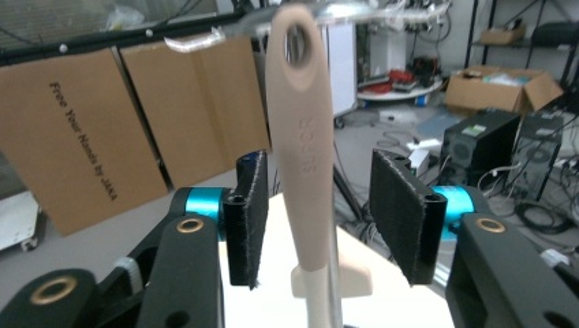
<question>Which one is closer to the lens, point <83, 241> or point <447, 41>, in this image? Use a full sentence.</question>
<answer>Checking point <83, 241> against point <447, 41>, the one with less depth is point <83, 241>.</answer>
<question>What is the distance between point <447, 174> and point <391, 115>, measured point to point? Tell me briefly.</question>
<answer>The 3D distance between point <447, 174> and point <391, 115> comes to 3.7 feet.</answer>
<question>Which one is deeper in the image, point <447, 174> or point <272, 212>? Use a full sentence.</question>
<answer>Comparing how far point <272, 212> and point <447, 174> are from the camera, the farther is point <447, 174>.</answer>
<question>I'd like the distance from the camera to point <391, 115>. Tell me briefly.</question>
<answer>From the lens, point <391, 115> is about 8.4 feet away.</answer>
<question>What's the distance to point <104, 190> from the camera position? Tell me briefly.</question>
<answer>The camera sees point <104, 190> at a depth of 5.6 feet.</answer>
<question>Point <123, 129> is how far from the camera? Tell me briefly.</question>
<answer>The picture puts point <123, 129> at a depth of 5.5 feet.</answer>
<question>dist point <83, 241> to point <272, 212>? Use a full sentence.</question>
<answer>Measured in 3D, the distance from point <83, 241> to point <272, 212> is 5.1 feet.</answer>
